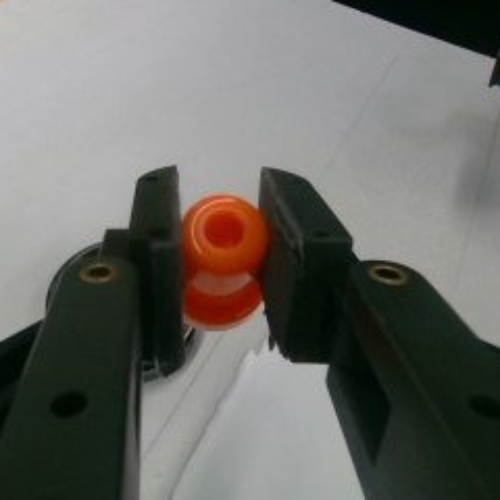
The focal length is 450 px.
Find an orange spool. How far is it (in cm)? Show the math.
Position in the image: (221, 223)
Opposite edges: (225, 196), (225, 328)
Span in pixels = 328 - 196 = 132 px
Actual span ~ 3.0 cm
Distance from the camera = focal length * actual span / span in pixels = 450 * 3.0 / 132 = 10.2 cm
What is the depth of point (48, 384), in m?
0.05
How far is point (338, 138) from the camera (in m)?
0.31
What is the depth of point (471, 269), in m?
0.25
